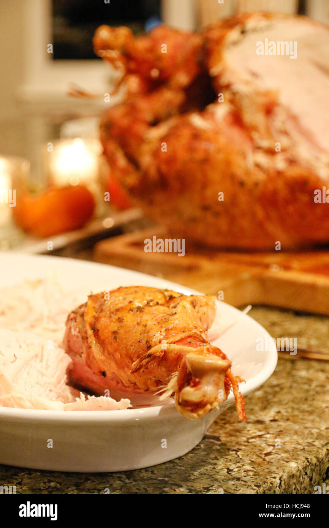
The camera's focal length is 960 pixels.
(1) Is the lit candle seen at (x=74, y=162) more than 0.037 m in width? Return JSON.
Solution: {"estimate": true}
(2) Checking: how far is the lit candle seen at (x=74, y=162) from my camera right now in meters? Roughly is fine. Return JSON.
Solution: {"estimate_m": 1.4}
